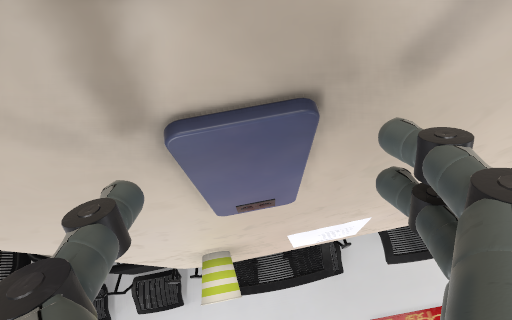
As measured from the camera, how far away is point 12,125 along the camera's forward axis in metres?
0.112

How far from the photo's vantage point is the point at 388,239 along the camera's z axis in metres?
1.250

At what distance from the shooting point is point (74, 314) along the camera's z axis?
6.5 cm

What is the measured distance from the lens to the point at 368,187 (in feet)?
0.988

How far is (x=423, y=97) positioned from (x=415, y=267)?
3.018 metres

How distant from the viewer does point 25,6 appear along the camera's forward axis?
7.3 cm

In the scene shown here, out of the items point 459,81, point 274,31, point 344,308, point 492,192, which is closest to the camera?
point 492,192

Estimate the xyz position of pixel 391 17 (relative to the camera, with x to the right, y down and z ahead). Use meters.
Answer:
(0.046, -0.049, 0.098)

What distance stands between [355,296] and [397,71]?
2924mm

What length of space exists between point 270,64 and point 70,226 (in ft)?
0.297

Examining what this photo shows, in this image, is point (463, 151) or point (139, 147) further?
point (139, 147)

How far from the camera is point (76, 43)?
8.5 centimetres

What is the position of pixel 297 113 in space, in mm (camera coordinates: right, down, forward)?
(18, -21, 127)

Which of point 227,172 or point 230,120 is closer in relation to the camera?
point 230,120

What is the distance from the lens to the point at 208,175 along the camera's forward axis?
0.558 ft

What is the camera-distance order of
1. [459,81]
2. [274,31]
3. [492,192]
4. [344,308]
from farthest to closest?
[344,308] > [459,81] > [274,31] > [492,192]

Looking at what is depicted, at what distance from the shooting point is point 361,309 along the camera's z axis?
2.567 m

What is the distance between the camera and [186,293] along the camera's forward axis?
2830 millimetres

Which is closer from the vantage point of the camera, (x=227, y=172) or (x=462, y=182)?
(x=462, y=182)

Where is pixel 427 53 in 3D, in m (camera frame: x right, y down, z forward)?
(0.071, -0.044, 0.119)

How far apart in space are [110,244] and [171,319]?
10.343 ft

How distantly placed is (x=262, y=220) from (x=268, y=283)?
982 millimetres

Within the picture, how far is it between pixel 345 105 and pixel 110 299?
136.76 inches
